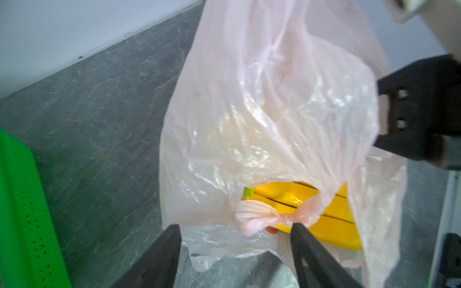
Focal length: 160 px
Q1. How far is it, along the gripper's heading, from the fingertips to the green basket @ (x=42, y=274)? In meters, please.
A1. Approximately 0.041 meters.

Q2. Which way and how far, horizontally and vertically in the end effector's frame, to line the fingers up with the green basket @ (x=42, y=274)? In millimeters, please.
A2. You'd move 224 millimeters left and 127 millimeters down.

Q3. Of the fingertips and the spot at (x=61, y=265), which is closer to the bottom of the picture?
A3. The spot at (x=61, y=265) is closer to the bottom edge than the fingertips.

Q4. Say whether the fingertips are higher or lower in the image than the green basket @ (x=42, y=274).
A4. The fingertips are higher in the image.

